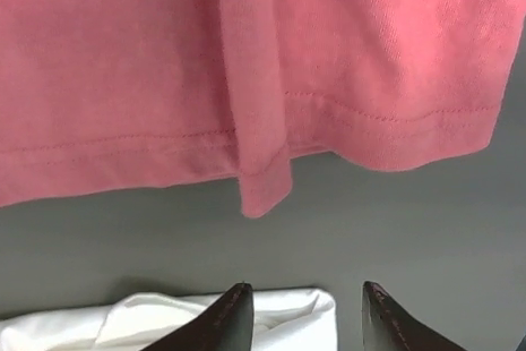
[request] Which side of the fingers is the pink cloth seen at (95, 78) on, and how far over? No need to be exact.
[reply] 7 centimeters left
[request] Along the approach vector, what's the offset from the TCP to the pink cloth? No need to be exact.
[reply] 5 centimeters
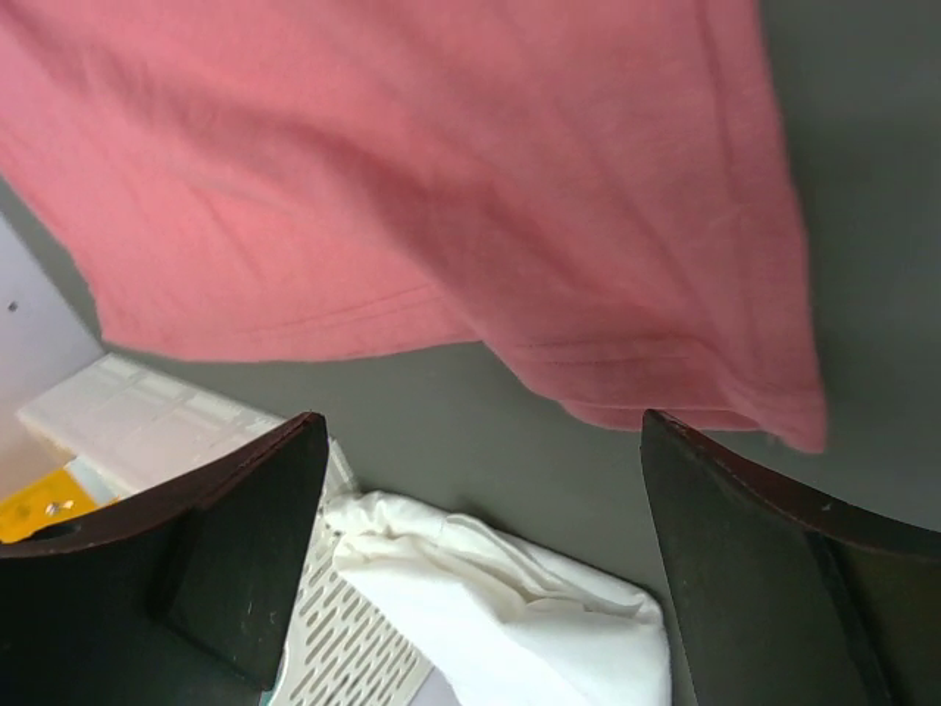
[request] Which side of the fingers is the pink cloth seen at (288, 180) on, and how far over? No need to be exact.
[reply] 7 centimeters left
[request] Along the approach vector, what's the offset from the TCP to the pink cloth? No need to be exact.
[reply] 9 centimeters
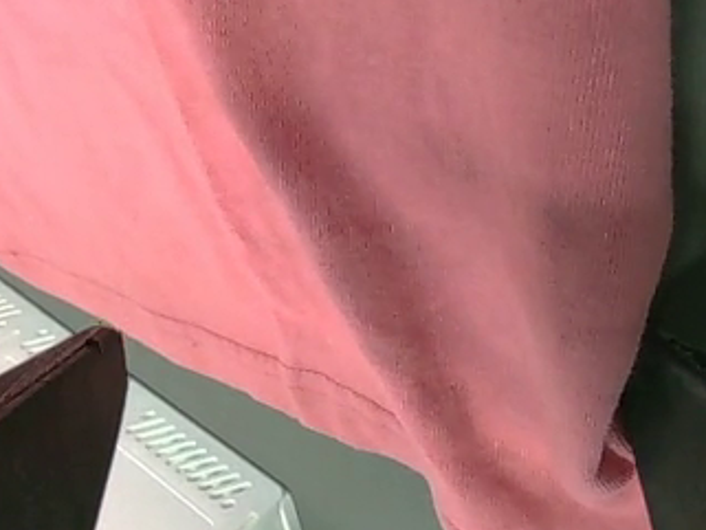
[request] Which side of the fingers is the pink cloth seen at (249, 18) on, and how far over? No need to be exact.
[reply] 2 centimeters left
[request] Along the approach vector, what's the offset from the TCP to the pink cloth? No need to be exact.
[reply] 4 centimeters
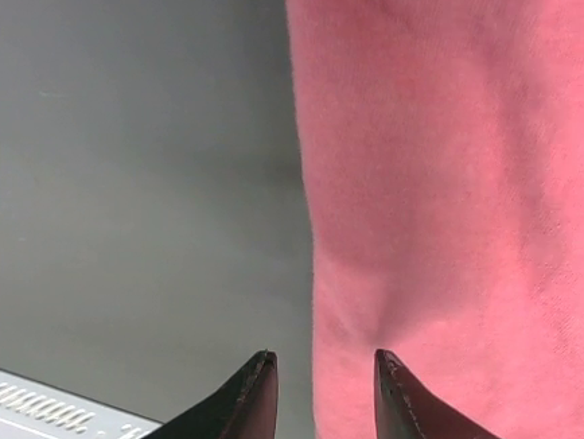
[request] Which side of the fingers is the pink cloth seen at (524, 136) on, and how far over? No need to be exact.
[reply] 4 centimeters right
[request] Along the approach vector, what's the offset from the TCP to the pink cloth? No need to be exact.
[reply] 1 centimeter
